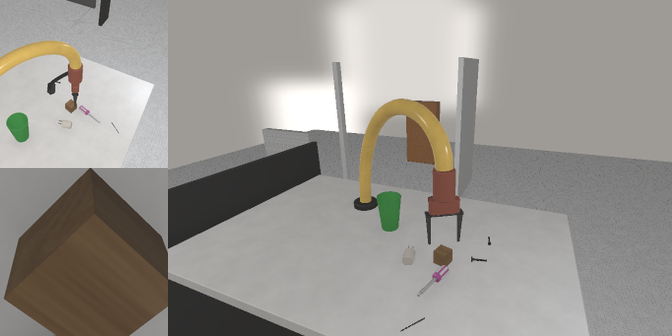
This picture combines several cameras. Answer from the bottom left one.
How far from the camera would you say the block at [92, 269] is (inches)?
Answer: 4.5in.
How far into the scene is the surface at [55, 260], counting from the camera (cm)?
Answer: 11.4cm.
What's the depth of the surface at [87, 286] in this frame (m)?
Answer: 0.118m.
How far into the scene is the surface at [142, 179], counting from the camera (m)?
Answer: 0.142m.
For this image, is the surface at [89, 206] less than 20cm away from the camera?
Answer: Yes.
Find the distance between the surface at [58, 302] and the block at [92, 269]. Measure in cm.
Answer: 1.5cm.
